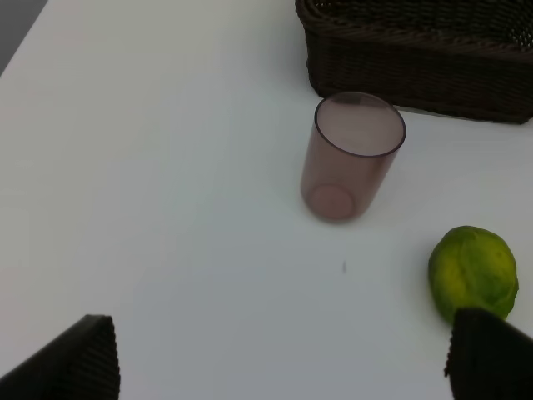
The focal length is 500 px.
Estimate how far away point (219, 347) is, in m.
0.361
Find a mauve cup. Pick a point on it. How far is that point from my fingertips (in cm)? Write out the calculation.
Where the fingertips would meet: pixel (285, 326), depth ≈ 12.4 cm
Mauve cup: pixel (358, 135), depth ≈ 40.5 cm
Ahead = object depth - fingertip depth = 40.5 - 12.4 = 28.1 cm
Right of the fingertips ≈ 6.7 cm
Down from the fingertips ≈ -8.5 cm
Straight-line distance = √(ahead² + right² + down²) = √(28.1² + 6.7² + (-8.5)²) = 30.1 cm
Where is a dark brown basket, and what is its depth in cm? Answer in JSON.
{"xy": [452, 57], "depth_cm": 45.8}
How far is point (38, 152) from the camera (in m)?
0.446
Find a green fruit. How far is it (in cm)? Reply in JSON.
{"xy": [472, 266], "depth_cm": 36.2}
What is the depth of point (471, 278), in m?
0.358
